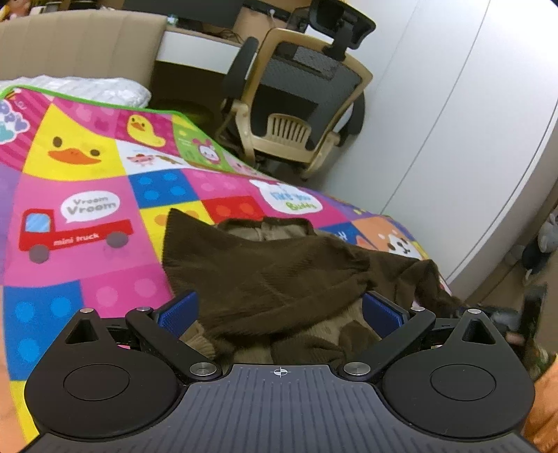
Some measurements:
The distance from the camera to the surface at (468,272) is 0.70 m.
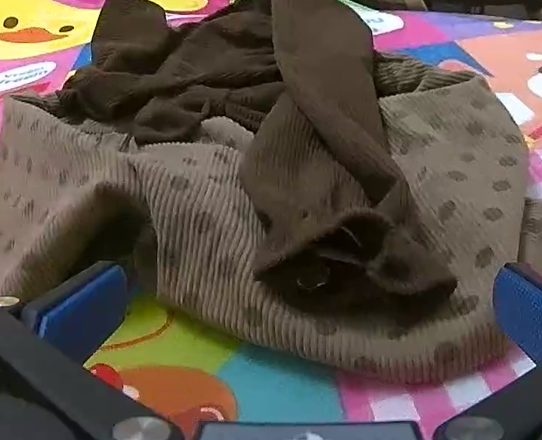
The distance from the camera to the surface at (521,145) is 0.29 m.
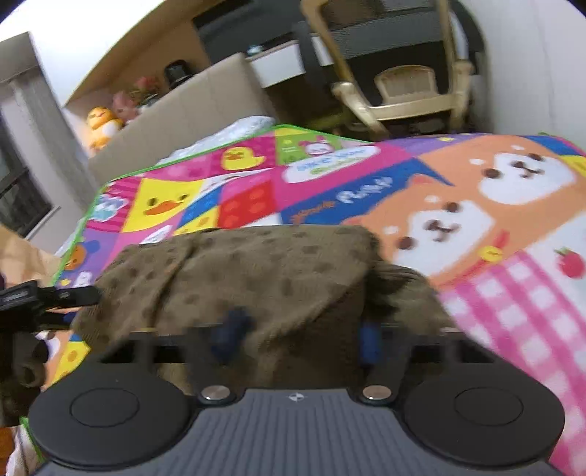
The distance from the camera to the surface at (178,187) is 0.66 m.
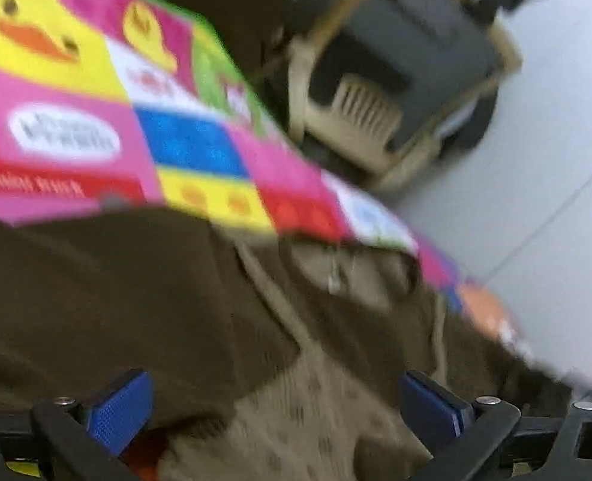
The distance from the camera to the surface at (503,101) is 1.11 m.
